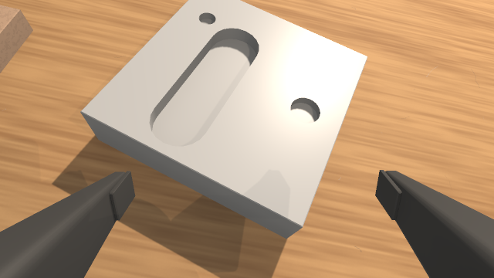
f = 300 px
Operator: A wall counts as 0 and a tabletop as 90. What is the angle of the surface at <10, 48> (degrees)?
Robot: 0
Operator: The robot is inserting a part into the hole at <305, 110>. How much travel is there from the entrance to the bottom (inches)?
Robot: 0.2
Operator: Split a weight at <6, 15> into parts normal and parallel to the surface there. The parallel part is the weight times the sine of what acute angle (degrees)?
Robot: 0
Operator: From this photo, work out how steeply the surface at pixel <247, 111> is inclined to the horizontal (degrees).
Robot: 0
